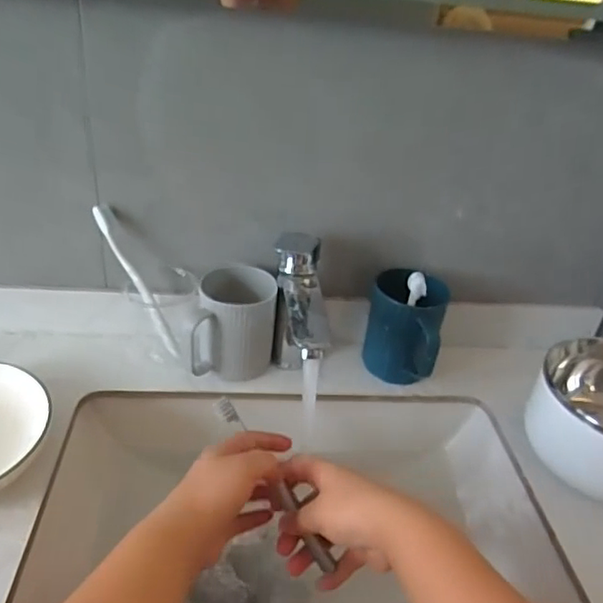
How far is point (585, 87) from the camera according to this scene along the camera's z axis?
0.579 m

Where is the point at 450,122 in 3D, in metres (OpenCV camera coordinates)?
(0.168, -0.202, 0.637)

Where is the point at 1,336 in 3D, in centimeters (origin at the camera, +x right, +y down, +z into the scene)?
(-35.2, 4.1, 65.9)

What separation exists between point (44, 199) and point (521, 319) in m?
0.582

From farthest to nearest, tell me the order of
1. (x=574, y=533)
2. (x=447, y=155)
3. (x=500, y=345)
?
1. (x=500, y=345)
2. (x=447, y=155)
3. (x=574, y=533)

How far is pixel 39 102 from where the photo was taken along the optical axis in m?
0.546

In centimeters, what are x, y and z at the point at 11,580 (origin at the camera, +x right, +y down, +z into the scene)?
(-21.2, 20.4, 41.1)

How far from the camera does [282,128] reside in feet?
2.260

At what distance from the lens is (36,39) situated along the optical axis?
1.666ft

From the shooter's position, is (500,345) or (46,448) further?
(500,345)

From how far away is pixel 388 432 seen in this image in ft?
2.474

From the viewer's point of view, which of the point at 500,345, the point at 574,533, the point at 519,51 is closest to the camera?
the point at 574,533

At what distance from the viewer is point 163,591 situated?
370mm

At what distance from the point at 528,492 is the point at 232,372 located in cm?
31.6

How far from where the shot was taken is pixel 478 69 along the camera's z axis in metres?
0.607

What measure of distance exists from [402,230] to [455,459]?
27.5cm

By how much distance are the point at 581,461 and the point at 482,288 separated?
0.249 metres

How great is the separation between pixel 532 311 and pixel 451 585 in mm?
436

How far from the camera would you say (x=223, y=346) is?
585mm

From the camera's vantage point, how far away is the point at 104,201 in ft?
1.913

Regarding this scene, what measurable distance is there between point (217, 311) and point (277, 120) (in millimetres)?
266

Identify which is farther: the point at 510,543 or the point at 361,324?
the point at 361,324

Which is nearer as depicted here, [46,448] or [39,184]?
[46,448]
